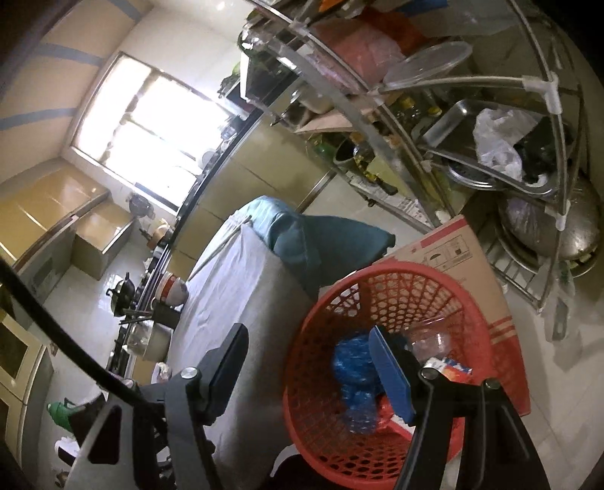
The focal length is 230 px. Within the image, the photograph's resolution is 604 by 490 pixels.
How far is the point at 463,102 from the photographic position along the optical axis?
0.325 meters

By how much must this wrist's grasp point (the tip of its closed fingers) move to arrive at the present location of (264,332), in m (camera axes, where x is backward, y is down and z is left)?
(-0.147, 0.046, 0.053)

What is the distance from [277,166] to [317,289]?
56.60 inches

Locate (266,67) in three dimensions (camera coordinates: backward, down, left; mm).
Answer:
(-1240, -1475, 293)

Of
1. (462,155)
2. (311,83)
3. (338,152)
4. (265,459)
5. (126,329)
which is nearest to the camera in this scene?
(265,459)

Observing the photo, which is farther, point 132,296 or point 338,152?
point 132,296

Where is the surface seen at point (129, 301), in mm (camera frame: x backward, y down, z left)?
(-1250, 247, 1219)

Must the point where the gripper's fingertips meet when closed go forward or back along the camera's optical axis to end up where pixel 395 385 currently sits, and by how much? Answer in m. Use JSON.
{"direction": "back", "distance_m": 0.053}

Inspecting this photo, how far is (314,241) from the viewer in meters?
0.396

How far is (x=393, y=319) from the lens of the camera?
0.309m

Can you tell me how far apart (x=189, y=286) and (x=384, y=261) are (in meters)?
0.726

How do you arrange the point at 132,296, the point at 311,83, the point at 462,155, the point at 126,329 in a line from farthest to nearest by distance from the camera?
the point at 132,296 > the point at 126,329 > the point at 311,83 > the point at 462,155

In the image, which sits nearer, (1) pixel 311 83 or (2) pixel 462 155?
(2) pixel 462 155

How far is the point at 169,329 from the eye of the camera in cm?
77.0

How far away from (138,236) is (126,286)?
1035 mm

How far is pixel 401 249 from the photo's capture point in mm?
408

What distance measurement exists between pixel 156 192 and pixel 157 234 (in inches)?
19.80

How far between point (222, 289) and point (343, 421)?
1.149ft

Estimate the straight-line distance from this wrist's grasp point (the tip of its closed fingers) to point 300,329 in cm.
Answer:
17.4

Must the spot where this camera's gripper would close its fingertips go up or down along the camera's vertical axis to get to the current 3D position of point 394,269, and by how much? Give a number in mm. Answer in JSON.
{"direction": "up", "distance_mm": 32}

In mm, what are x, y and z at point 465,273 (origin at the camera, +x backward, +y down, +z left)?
(-285, 12, -235)

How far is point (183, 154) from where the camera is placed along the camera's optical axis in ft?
6.010

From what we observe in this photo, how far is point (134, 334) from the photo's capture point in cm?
63.8

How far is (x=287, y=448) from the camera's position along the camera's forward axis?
25.0 cm

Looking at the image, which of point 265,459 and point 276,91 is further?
point 276,91

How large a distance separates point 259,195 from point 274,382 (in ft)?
5.110

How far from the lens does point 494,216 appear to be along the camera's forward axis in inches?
19.12
